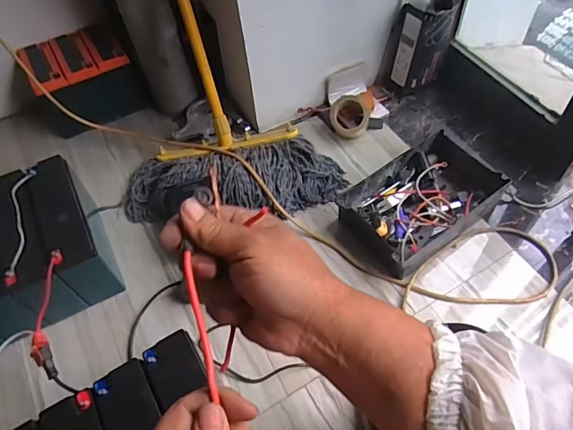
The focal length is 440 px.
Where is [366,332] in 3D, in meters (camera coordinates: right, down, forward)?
(0.048, 0.069, 0.259)

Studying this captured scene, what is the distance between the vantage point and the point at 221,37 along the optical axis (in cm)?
109.4

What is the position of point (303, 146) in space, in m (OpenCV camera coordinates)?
(0.041, -0.164, 1.063)

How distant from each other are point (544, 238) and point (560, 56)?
0.894 metres

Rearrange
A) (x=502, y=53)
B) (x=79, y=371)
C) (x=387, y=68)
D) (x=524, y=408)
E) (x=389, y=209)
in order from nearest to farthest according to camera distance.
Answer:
(x=524, y=408)
(x=79, y=371)
(x=389, y=209)
(x=387, y=68)
(x=502, y=53)

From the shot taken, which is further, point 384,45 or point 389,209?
point 384,45

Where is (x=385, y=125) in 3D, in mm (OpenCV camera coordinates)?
(267, -238, 1169)

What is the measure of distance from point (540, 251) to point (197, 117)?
90.0 centimetres

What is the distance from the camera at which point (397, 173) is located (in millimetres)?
1034

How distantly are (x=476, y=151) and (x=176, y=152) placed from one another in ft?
2.660

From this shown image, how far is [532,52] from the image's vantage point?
1.470 metres

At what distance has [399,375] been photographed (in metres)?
0.252

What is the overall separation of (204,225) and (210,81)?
79.0 cm

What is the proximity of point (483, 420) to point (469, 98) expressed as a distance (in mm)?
1115

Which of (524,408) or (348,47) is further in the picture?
(348,47)

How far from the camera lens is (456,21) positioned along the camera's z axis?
44.36 inches

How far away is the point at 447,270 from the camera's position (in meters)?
0.922

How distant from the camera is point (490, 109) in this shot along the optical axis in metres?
1.138

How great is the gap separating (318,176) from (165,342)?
20.31 inches

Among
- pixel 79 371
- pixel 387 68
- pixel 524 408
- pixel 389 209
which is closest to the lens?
pixel 524 408

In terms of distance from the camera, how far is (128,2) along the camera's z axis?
1018 mm

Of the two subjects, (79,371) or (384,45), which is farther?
(384,45)

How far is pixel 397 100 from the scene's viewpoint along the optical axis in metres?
1.230
